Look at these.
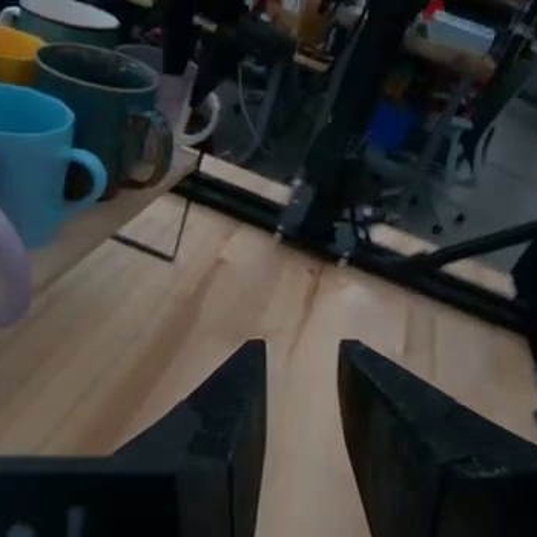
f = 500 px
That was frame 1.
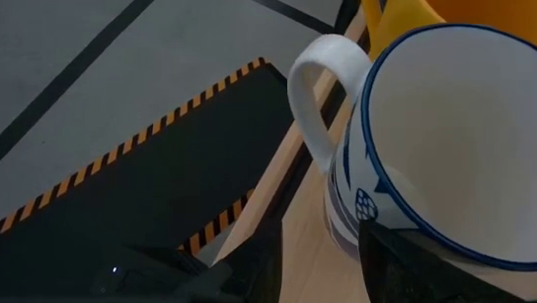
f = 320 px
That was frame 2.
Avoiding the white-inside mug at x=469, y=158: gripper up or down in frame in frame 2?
down
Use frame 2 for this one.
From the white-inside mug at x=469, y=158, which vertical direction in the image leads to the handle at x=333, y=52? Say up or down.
up
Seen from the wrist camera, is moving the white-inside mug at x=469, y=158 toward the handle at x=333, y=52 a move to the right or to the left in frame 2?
left
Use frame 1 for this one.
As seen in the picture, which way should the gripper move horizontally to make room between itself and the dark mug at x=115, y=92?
right
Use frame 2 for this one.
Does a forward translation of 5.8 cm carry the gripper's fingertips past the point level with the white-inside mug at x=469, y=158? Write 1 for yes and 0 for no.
1
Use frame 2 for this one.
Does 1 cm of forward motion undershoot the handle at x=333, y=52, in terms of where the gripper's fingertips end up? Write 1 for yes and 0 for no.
1
